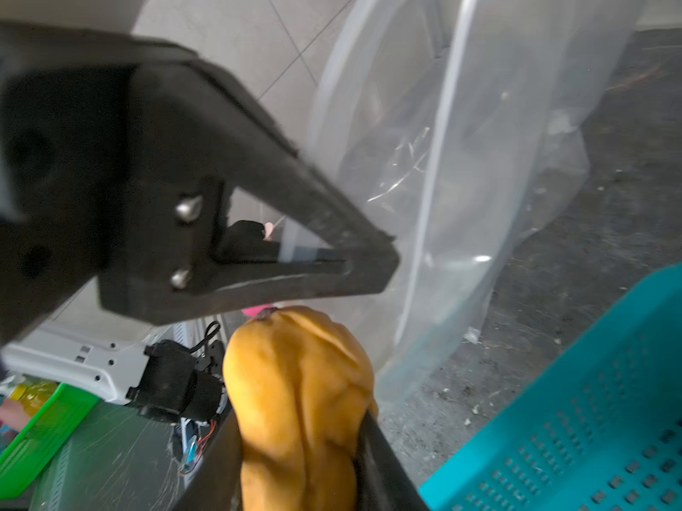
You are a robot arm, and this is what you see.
distance the spot at pixel (572, 461) to the spot at pixel (194, 22) (mm): 680
distance between the spot at pixel (545, 305) and the spot at pixel (595, 363) (mm): 131
3D distance between the spot at pixel (407, 484) and the spot at pixel (312, 446) (mm): 23
the spot at pixel (123, 249) depth (from camera) (mm): 65
camera range to the spot at pixel (572, 461) (mm): 229
